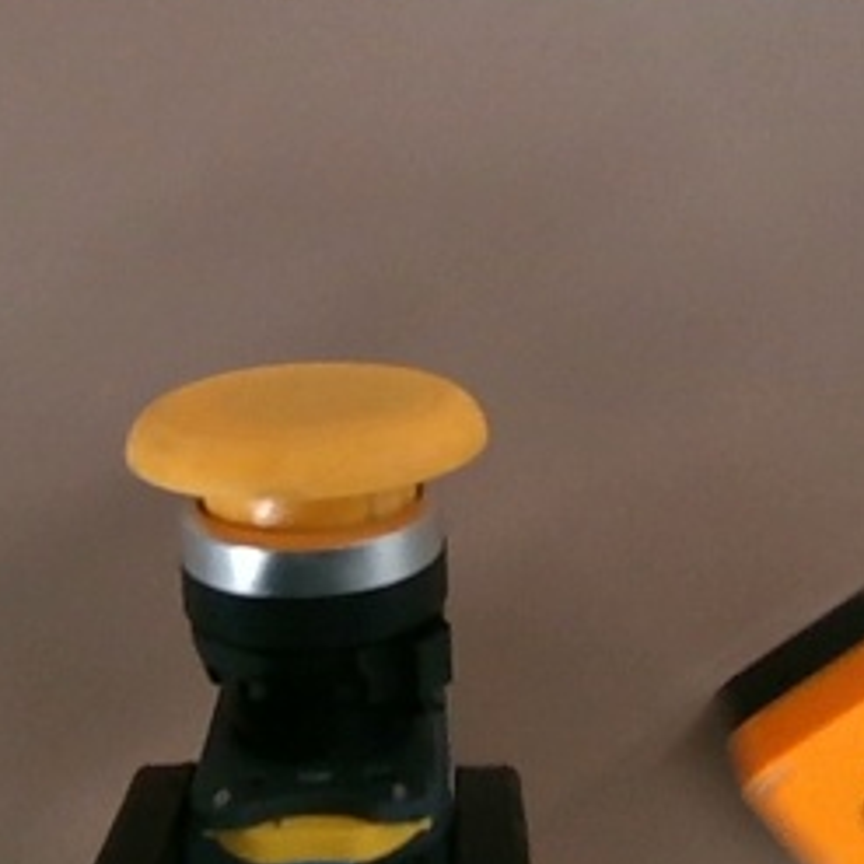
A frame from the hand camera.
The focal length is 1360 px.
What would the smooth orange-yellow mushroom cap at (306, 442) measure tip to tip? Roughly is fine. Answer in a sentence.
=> Along its longest axis, the smooth orange-yellow mushroom cap at (306, 442) measures 0.04 m.
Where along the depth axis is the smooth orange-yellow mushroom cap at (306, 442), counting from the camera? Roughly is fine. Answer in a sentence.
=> The depth at the smooth orange-yellow mushroom cap at (306, 442) is 0.14 m.
